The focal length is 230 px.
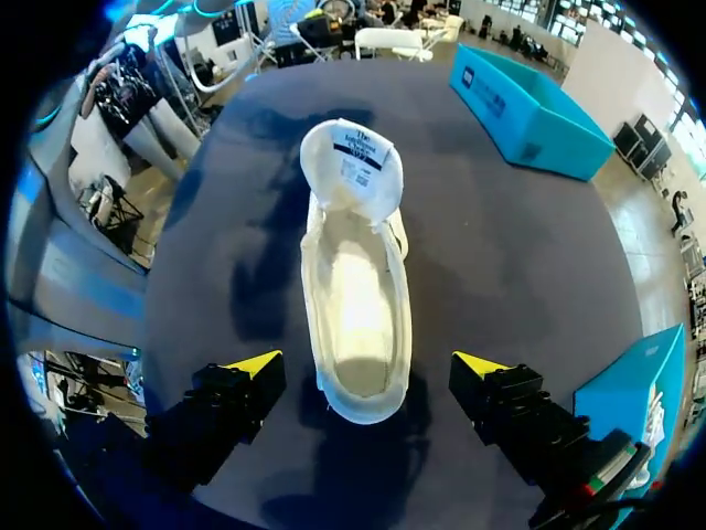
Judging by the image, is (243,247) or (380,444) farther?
(243,247)

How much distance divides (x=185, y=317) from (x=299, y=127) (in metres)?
0.382

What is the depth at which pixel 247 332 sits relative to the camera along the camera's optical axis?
235 mm

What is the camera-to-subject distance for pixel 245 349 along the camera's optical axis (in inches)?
8.97

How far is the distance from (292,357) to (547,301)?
334mm

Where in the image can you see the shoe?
(356,298)

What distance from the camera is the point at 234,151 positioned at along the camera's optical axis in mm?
351

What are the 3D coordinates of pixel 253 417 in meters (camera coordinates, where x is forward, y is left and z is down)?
(0.075, 0.049, 0.062)

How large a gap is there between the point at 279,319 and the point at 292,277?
51 millimetres

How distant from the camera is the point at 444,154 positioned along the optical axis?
0.343 m

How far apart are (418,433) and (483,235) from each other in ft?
0.846

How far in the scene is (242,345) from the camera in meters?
0.229

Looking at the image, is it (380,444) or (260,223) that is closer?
(380,444)

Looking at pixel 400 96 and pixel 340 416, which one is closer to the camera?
pixel 340 416

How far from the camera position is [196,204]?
304 millimetres

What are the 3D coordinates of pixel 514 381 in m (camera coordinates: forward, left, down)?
(0.064, -0.052, 0.039)

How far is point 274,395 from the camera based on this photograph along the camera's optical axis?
100mm

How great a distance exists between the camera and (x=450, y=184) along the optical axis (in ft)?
1.036
